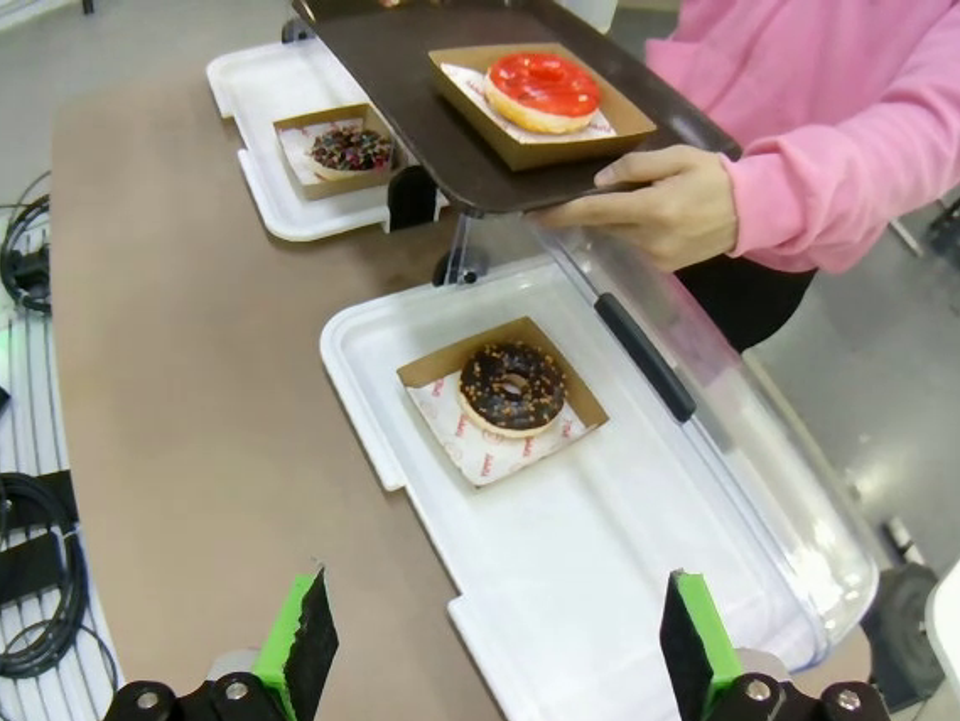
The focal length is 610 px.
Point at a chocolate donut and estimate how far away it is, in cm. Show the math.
Position in the image: (512, 387)
Opposite edges: (459, 390), (564, 390)
Size in the image = 564 - 459 = 105 px
Real size ≈ 9.1 cm
Distance from the camera = focal length × real size / size in the image = 610 × 9.1 / 105 = 52.9 cm
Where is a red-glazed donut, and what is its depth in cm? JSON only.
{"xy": [542, 92], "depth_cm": 40.3}
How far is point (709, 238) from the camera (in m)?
0.384
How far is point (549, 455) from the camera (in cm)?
50.5
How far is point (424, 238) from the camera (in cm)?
64.4
